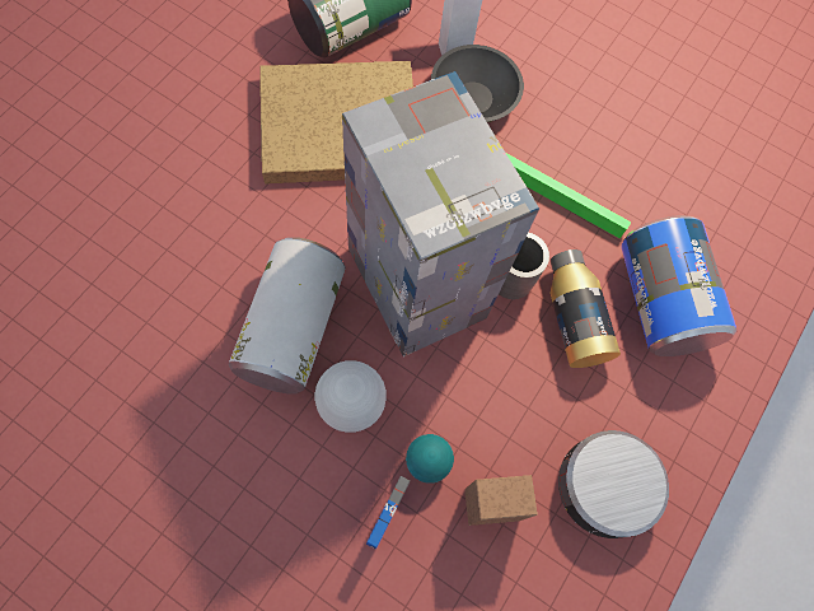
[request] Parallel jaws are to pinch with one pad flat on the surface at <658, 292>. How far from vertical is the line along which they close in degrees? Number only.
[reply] 53
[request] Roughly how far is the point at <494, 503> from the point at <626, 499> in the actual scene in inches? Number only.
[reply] 4.6
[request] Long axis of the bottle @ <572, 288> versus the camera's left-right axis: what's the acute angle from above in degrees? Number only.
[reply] 80
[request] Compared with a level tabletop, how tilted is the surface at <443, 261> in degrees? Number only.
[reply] 90
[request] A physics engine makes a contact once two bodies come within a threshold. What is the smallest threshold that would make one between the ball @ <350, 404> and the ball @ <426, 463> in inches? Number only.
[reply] 1.3
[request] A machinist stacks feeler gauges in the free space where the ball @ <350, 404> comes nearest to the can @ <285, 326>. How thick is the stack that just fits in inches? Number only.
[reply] 0.3
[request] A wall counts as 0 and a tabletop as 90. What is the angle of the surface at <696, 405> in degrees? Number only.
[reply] 90
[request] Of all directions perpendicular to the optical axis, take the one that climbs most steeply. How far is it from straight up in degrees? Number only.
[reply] 69
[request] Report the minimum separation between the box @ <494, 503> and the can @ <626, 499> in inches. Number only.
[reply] 1.4
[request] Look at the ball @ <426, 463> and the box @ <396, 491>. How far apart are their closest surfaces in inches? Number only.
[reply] 0.3
